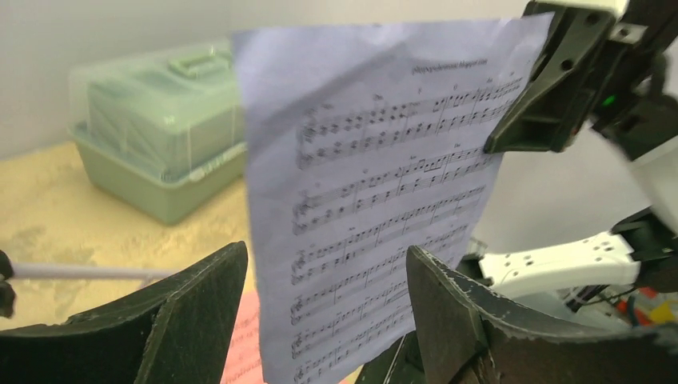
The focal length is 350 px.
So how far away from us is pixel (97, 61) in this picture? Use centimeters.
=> 65.3 centimeters or so.
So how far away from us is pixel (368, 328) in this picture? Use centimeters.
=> 29.1 centimeters or so.
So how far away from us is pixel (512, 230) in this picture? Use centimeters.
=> 77.3 centimeters or so.
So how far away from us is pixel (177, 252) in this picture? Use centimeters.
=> 56.2 centimeters or so.
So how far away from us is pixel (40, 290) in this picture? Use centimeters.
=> 45.4 centimeters or so.
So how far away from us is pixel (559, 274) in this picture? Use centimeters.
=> 47.8 centimeters or so.
